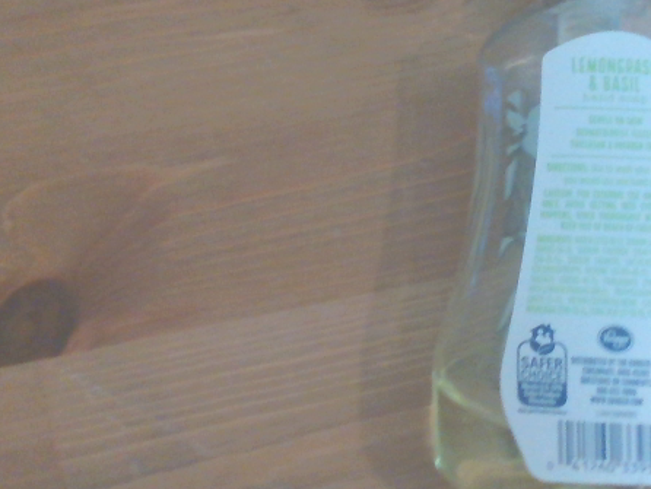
From the camera, how far is point <57, 349>? Answer in inches. Roughly is fine. Spell it out.

nine inches

From the camera, how far is point <520, 174>? Answer in inches. Roughly is fine. Spell it out.

eight inches

Tell me if point <288, 158> is nearer to the camera than 20 inches.

yes

Find the depth of point <78, 85>. Answer in inches. Roughly is fine. Spell it out.

nine inches

More than 10 inches between the camera and point <533, 81>?

no

I want to know how far point <35, 405> is from the camera. Answer in inches. Roughly is fine. Spell it out.

nine inches

From the camera's point of view, is point <269, 175> more than 13 inches away?

no

Could you work out the distance between point <57, 349> and point <533, 81>? Answer in inches. Roughly is fine. Spell it out.

five inches

